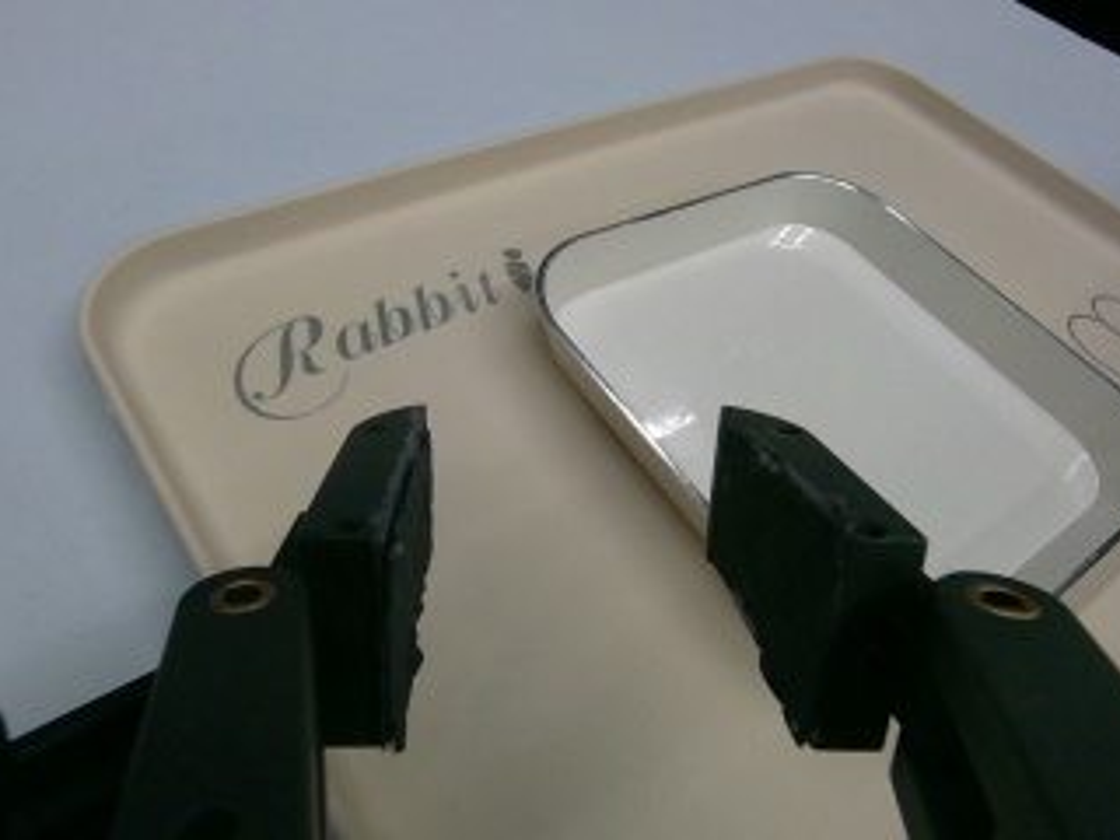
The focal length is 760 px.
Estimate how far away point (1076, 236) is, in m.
0.315
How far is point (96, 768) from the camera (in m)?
0.063
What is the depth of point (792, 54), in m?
0.385
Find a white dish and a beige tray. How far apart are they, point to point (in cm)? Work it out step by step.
White dish: pixel (768, 299), depth ~ 25.8 cm
Beige tray: pixel (330, 306), depth ~ 22.5 cm
Gap across the image ~ 14.2 cm
Depth gap = 25.8 - 22.5 = 3.3 cm
Distance = sqrt(gap across the image**2 + depth gap**2) = sqrt(14.2**2 + 3.3**2) = 14.6 cm
